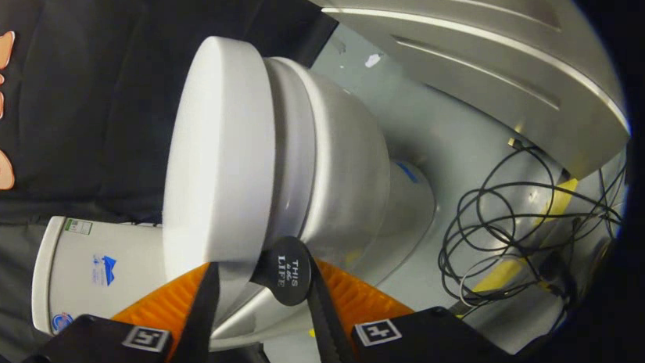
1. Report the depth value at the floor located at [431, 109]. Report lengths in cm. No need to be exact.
46 cm
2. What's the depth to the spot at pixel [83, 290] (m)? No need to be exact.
0.27 m
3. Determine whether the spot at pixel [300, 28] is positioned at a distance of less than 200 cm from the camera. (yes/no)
Yes
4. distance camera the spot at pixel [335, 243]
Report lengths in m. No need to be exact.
0.17 m
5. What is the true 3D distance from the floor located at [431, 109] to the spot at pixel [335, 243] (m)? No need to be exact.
0.42 m
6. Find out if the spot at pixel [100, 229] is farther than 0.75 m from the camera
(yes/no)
No
